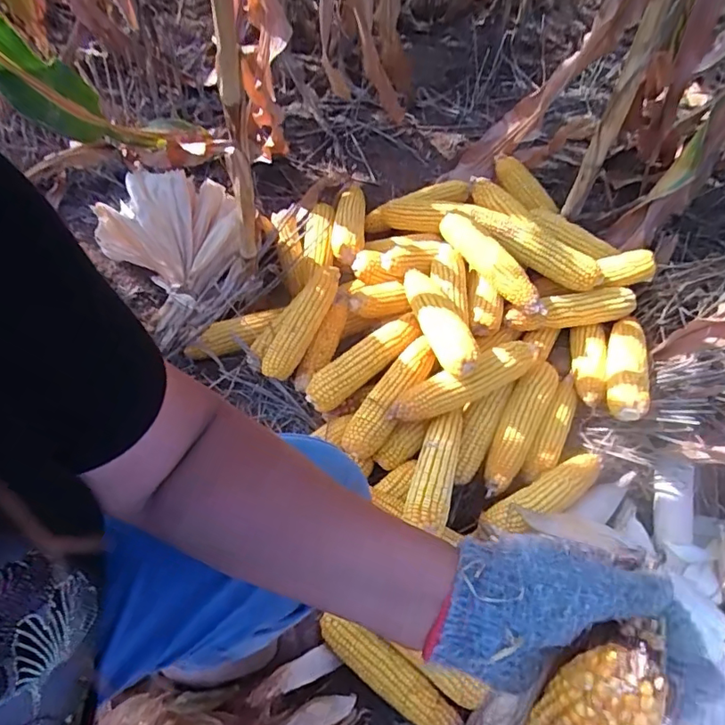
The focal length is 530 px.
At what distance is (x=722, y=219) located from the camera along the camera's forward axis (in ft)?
3.639

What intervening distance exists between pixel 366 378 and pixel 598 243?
499mm

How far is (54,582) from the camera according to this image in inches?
11.06

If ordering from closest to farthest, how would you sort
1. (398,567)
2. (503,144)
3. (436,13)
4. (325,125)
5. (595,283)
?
1. (398,567)
2. (595,283)
3. (503,144)
4. (325,125)
5. (436,13)

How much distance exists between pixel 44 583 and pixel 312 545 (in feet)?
0.460

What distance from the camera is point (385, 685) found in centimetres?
66.6

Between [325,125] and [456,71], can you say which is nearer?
[325,125]

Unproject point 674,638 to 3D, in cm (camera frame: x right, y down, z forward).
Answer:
(17.2, 15.2, 29.3)

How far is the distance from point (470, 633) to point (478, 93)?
133.8 cm

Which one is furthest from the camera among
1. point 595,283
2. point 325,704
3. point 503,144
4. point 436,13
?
point 436,13

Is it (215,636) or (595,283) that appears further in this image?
(595,283)

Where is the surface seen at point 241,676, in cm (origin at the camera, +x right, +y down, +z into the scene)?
(-15.1, 39.3, 66.5)

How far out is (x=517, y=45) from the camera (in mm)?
1482

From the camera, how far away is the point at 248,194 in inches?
30.03

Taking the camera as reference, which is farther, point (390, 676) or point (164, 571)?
point (390, 676)

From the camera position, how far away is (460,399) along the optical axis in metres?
0.779

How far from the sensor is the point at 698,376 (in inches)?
30.88

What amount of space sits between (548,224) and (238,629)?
32.66 inches

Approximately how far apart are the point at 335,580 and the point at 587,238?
84.1 centimetres

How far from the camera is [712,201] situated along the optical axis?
1162 mm

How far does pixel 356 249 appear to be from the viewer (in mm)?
955

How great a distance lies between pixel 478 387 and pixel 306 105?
81.9 cm

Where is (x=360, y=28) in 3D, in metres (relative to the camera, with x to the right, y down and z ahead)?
(-0.005, -0.695, 1.104)
